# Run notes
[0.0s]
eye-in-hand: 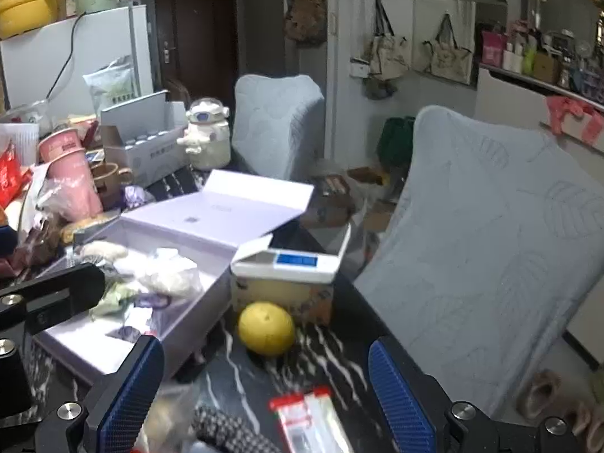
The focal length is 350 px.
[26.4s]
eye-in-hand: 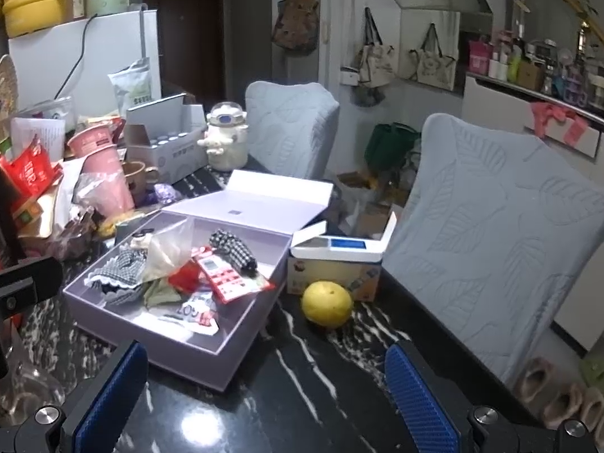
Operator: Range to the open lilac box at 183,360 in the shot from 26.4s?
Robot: 31.9cm
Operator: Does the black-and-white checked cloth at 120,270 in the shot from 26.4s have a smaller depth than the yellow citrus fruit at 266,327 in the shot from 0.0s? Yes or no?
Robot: no
